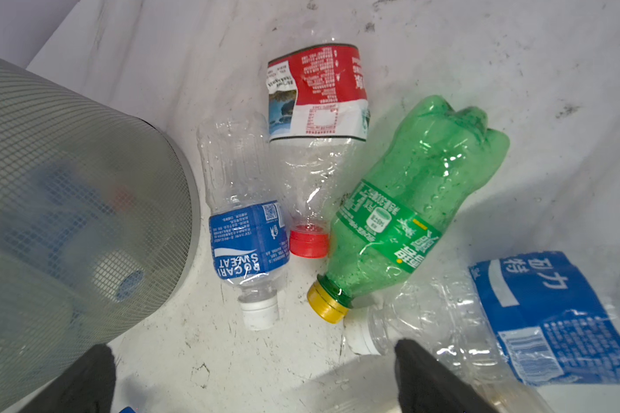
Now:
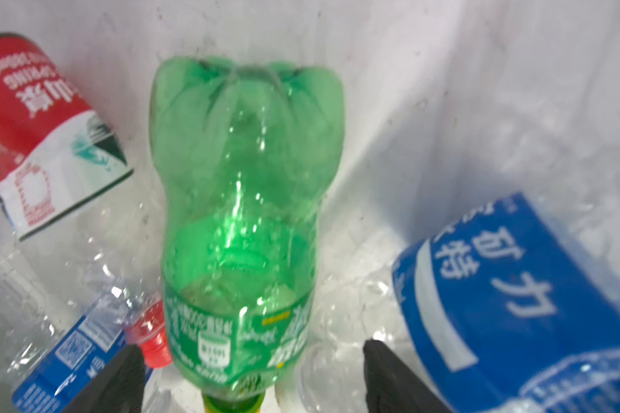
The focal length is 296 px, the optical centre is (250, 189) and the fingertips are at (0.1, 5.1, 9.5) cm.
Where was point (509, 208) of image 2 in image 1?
[552, 253]
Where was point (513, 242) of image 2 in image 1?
[550, 265]
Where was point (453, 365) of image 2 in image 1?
[504, 304]
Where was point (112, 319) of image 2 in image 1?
[294, 209]
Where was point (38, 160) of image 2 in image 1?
[340, 106]
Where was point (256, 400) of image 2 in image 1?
[351, 299]
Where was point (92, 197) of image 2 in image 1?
[356, 138]
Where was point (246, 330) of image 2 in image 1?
[403, 217]
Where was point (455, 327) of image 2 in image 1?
[510, 288]
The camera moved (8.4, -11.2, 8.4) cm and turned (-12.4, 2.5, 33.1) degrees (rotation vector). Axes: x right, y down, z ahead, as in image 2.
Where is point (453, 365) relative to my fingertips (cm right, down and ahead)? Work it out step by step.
Same point in image 1: (504, 304)
Lens distortion: small
With the camera's turn undone = (504, 304) rotated by (12.4, -2.5, -33.1) degrees = (484, 92)
Shift in y = 92 - 365 = -273 px
Pixels from centre = 92 - 189 = -97 px
Depth = (focal length * move down - pixels from centre * move ahead) / shift = (296 * (-11.2) - (-97) * 8.4) / (-273) = (-3315.2 - (-814.8)) / (-273) = -2500.4 / (-273) = 9.2 cm
Right of the camera ~ 6.3 cm
Down from the camera ~ 5.1 cm
From the fingertips = (right, down, depth) - fingertips = (6.3, 5.1, 9.2) - (0.1, 5.1, 9.5) = (6.2, 0.0, -0.3) cm
Between the fingers? no
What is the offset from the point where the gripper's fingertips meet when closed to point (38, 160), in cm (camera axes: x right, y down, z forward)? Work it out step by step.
Same point in image 1: (340, 106)
Lens distortion: small
With the camera's turn undone = (340, 106) rotated by (12.4, -2.5, -33.1) degrees = (251, -1)
Shift in x = 251 - 38 = 213 px
Pixels from centre = 251 - 250 = 1 px
Depth = (focal length * move right - pixels from centre * move ahead) / shift = (296 * 8.4 - 1 * 8.4) / 213 = (2486.4 - 8.4) / 213 = 2478 / 213 = 11.6 cm
Right of the camera = (x - centre x) * depth / focal length = (38 - 250) * 11.6 / 296 = -8.3 cm
Down from the camera = (y - centre y) * depth / focal length = (160 - 189) * 11.6 / 296 = -1.1 cm
From the fingertips = (right, down, depth) - fingertips = (-8.3, -1.1, 11.6) - (0.1, 5.1, 9.5) = (-8.4, -6.2, 2.1) cm
Between the fingers? no
